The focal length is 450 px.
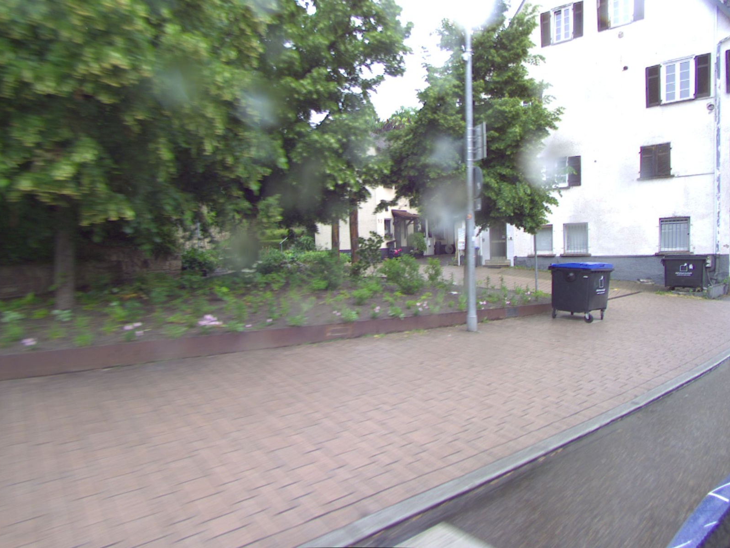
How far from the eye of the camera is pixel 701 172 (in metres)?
16.7

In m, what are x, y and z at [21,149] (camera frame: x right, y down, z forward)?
(-3.83, -1.33, 4.99)

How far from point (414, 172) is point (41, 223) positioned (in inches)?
321

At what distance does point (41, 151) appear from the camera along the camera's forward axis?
16.4ft

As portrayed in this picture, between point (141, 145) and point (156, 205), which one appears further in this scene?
point (156, 205)

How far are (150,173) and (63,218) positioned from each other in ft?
4.68

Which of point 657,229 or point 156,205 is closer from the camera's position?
point 156,205

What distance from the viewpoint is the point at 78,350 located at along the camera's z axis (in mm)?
5120

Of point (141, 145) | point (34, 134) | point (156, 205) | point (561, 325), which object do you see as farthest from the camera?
point (561, 325)

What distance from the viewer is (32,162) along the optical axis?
5.13 m

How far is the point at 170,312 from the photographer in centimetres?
706

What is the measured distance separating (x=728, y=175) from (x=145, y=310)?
19.2 meters

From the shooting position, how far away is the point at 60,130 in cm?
515

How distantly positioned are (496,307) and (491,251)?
38.7 feet

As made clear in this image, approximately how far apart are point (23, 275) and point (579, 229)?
63.6 ft

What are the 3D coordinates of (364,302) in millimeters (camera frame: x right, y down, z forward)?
(-6, 548, 9129)

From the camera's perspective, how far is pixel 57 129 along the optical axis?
5092 millimetres

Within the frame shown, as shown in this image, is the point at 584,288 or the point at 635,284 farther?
the point at 635,284

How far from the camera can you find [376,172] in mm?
10427

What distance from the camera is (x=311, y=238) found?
88.3ft

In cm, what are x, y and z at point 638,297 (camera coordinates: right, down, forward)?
(846, 68, 1414)

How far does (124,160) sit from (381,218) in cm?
1958

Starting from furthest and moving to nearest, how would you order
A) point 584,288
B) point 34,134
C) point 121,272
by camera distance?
1. point 121,272
2. point 584,288
3. point 34,134
